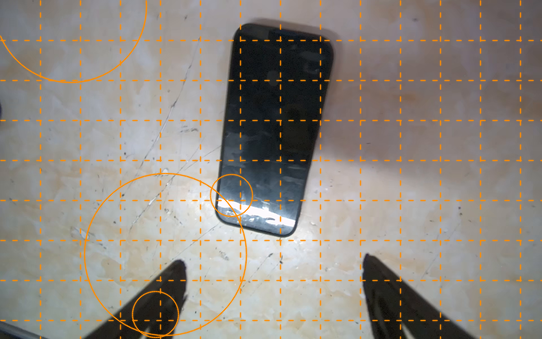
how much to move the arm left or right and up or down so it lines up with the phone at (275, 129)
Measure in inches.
It needs 0.1 inches right and 1.7 inches up.

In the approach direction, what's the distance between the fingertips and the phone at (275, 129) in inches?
Estimated 3.3 inches.

